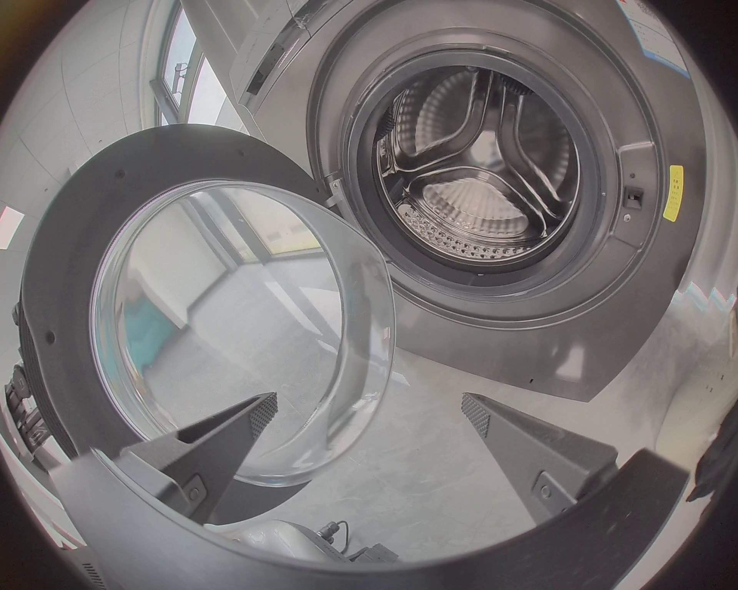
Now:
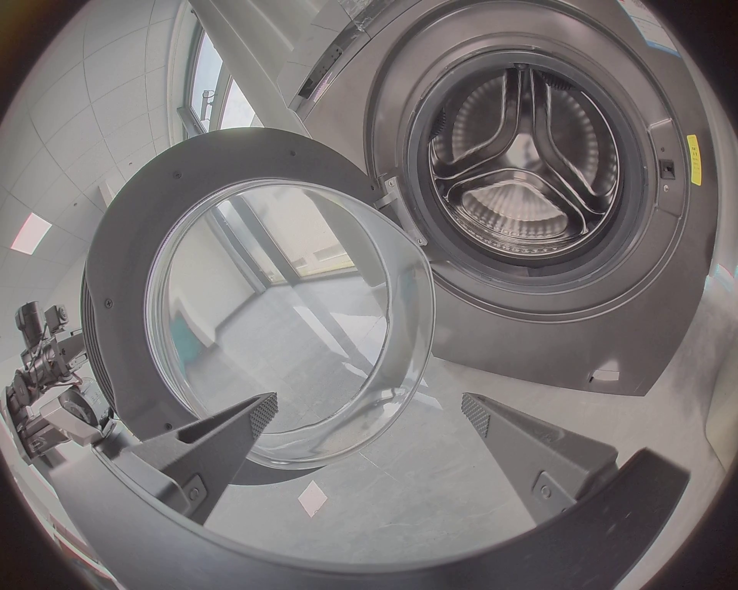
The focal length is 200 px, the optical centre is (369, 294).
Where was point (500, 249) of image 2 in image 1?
[450, 252]
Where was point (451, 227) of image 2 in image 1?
[398, 229]
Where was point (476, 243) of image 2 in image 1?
[422, 245]
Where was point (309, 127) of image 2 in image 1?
[259, 123]
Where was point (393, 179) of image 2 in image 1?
[337, 181]
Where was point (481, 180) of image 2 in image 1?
[441, 175]
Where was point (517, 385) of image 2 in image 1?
[467, 378]
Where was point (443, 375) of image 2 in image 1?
[399, 363]
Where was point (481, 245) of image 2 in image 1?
[427, 248]
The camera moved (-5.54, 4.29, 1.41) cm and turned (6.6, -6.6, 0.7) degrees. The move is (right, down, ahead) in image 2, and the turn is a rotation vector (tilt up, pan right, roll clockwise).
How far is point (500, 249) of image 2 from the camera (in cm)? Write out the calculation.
In image 1: (450, 252)
Lens distortion: too large to triangulate
Depth ≈ 32.3 cm
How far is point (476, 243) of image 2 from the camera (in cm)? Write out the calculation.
In image 1: (422, 245)
Lens distortion: too large to triangulate
Depth ≈ 33.7 cm
